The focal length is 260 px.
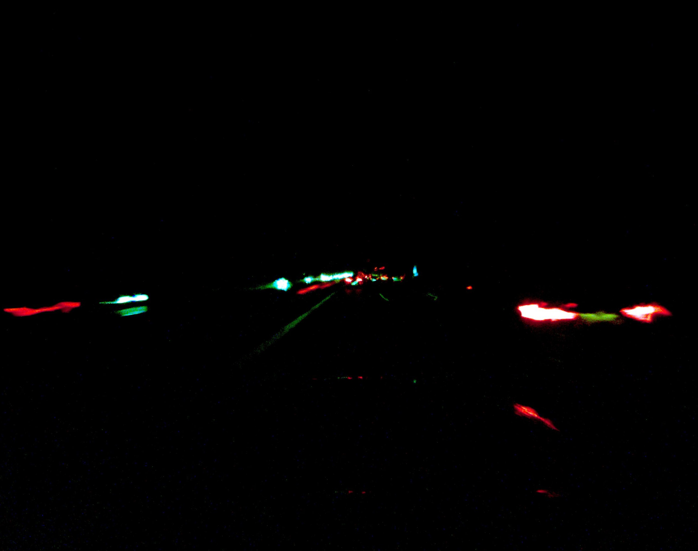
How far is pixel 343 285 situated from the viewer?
2969cm

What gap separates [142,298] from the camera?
24.4 meters

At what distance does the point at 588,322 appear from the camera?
8.25 ft

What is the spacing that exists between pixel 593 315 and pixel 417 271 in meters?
64.2

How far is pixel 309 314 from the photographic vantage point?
1068cm

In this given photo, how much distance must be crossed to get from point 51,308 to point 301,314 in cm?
1384

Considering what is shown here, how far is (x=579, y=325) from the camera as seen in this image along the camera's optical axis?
256cm

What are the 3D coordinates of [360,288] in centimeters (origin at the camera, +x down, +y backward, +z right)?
(159, -2970, 80)

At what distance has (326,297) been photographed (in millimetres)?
18638

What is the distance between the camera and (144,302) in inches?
964

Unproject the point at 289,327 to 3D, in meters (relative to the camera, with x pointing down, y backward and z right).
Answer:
(1.59, -7.85, -1.93)

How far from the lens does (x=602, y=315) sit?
245cm

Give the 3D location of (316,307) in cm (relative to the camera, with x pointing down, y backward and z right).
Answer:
(162, -1273, -185)

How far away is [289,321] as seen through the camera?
8.49m
